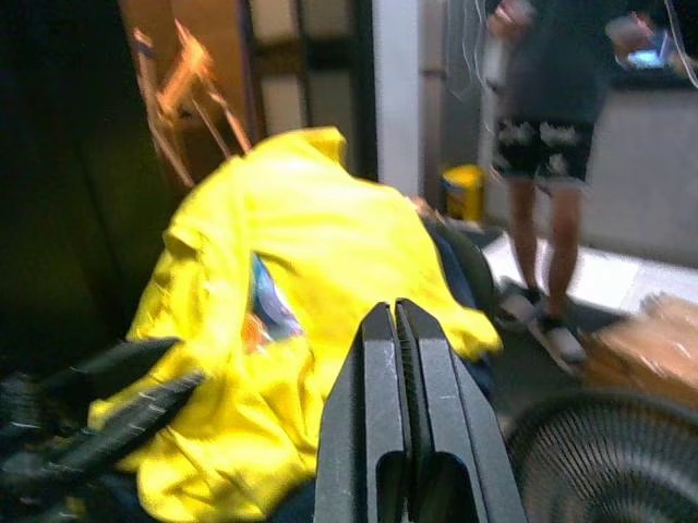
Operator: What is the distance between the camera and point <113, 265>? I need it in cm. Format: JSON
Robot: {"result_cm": 51.7}
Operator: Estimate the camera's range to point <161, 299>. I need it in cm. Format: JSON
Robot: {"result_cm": 42.2}
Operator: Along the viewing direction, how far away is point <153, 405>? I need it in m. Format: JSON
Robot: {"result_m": 0.226}
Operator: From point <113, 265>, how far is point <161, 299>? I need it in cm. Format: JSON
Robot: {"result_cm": 13.9}
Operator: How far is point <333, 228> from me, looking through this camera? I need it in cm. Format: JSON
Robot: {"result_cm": 39.1}
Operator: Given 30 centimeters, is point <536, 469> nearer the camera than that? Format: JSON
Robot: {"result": false}
